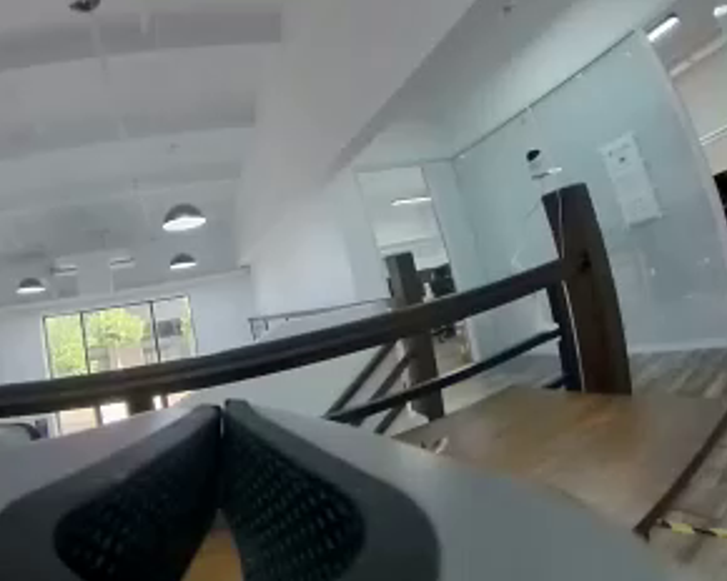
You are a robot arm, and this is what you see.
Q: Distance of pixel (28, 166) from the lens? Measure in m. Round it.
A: 3.13 meters
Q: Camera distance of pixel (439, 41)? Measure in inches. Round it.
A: 68 inches
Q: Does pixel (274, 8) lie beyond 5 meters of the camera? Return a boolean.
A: false
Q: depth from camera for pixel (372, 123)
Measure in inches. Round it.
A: 99 inches
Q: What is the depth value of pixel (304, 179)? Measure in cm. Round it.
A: 359 centimeters
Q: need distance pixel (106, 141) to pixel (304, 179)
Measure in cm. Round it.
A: 231 centimeters
